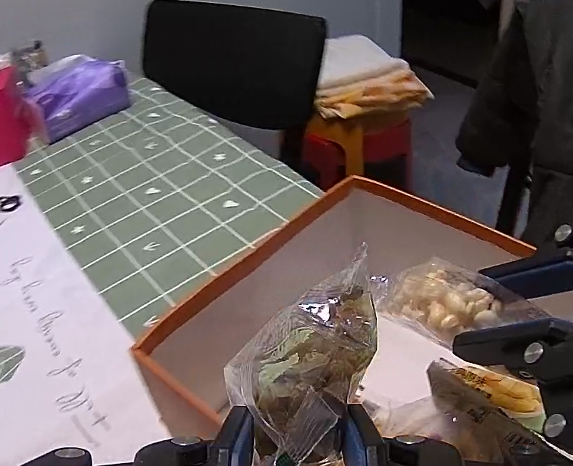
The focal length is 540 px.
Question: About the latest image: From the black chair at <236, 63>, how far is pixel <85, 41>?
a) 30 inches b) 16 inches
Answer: b

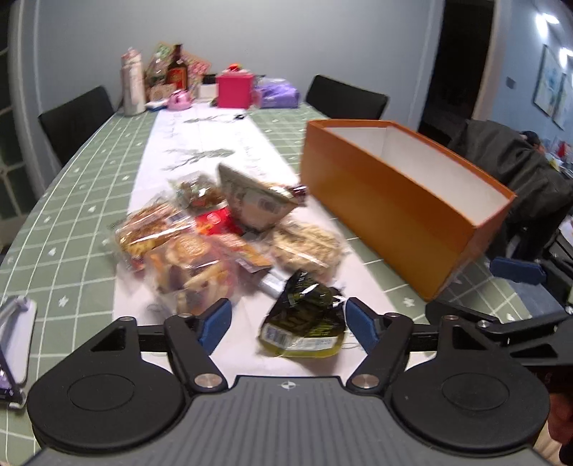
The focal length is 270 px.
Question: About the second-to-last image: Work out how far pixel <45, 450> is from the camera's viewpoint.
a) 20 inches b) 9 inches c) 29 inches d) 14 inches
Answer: d

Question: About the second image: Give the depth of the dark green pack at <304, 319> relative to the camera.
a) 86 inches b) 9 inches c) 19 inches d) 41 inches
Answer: b

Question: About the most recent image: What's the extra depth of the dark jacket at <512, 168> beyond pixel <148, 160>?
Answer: 3 inches

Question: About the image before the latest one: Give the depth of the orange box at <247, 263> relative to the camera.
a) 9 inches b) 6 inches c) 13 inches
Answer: c

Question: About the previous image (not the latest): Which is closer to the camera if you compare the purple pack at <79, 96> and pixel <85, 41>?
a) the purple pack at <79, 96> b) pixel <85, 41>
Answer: a

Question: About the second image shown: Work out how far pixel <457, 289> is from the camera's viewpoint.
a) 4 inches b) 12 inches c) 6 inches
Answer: b

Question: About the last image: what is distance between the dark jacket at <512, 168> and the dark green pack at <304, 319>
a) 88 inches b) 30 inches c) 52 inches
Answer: b

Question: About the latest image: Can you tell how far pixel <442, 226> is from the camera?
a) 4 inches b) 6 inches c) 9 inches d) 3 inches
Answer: c

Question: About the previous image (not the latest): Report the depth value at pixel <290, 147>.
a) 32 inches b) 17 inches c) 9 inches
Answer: a

